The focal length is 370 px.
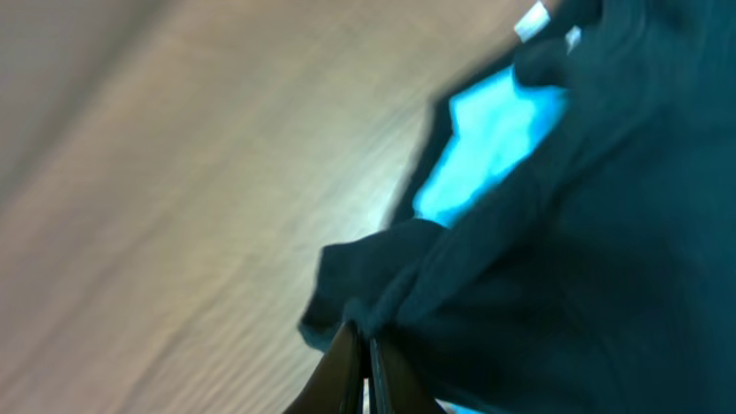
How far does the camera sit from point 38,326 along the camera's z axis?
0.385 m

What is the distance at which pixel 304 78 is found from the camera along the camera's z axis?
323 mm

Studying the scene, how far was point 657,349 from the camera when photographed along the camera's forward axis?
226mm

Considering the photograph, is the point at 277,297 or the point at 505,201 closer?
the point at 505,201

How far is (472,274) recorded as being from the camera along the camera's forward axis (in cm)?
24.1

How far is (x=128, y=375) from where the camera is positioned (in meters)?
0.343

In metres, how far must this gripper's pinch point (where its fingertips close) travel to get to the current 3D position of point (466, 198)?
0.182

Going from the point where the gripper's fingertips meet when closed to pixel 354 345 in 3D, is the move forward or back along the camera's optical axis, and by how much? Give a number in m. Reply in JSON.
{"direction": "back", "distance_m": 0.018}

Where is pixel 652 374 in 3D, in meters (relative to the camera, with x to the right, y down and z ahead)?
(0.175, 0.103, 0.224)

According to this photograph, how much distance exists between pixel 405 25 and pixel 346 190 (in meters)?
0.141

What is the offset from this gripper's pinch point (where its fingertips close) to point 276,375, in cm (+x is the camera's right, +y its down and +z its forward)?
(-7.1, 10.2, 20.4)

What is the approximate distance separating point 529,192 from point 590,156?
0.155 ft

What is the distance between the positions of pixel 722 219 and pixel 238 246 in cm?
34.3

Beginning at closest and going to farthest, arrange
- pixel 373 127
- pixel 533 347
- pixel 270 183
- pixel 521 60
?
pixel 533 347
pixel 521 60
pixel 373 127
pixel 270 183

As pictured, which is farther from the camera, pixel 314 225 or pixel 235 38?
pixel 235 38

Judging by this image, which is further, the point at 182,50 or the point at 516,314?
the point at 182,50

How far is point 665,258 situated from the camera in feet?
0.760

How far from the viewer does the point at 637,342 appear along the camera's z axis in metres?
0.230

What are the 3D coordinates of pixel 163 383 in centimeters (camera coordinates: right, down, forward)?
(-18.0, 15.9, 33.1)

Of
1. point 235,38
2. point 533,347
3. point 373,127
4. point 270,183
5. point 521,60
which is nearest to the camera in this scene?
point 533,347

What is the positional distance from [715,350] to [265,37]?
399 millimetres

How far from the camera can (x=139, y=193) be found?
1.195 feet

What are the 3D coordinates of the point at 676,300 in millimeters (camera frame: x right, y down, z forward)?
(191, 58, 226)

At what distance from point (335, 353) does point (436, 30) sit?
0.925ft

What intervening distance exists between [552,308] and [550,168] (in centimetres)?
9.1

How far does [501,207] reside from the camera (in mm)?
244

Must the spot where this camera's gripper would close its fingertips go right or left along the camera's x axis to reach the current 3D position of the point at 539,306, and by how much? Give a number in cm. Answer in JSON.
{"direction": "right", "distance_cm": 11.3}
